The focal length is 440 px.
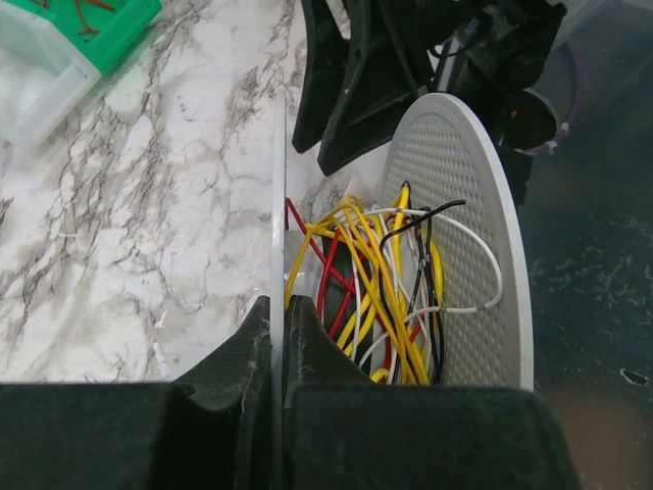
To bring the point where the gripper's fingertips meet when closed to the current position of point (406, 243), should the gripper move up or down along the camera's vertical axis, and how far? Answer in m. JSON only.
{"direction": "up", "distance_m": 0.021}

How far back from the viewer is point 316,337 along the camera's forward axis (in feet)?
0.34

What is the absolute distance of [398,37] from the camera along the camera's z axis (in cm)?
27.8

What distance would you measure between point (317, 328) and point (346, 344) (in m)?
0.06

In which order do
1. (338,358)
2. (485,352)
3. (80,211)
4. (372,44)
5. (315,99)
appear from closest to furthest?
(338,358), (485,352), (372,44), (315,99), (80,211)

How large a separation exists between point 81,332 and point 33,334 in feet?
0.14

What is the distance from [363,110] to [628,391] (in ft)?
1.21

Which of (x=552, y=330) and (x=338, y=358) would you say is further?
(x=552, y=330)

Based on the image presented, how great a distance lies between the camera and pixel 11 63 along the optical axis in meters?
0.50

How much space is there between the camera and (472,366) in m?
0.14

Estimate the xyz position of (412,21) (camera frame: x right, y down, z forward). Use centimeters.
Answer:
(5.5, -14.2, 28.4)

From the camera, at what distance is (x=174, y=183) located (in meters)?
0.47

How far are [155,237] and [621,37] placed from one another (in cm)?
65.3

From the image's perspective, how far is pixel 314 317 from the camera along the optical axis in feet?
0.39

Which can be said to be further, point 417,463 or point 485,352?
point 485,352

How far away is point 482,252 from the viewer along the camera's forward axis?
0.14 m

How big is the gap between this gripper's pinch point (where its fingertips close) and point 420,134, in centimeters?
9.7

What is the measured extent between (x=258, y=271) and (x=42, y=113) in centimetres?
27.5

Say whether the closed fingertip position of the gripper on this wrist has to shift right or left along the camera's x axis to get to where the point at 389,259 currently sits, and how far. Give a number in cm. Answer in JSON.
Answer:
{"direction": "right", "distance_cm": 3.8}

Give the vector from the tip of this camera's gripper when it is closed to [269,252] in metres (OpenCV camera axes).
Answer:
(-0.044, -0.013, 0.297)

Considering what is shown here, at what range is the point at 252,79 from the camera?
0.53 m

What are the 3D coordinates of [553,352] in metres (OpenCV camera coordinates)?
(0.218, 0.104, 0.432)

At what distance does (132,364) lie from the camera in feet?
1.28

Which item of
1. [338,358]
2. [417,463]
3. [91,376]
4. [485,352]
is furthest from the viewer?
[91,376]

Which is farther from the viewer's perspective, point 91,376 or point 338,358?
point 91,376

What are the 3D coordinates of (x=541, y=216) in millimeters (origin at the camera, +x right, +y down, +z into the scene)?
(233, -30, 488)

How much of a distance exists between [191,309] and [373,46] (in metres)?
0.28
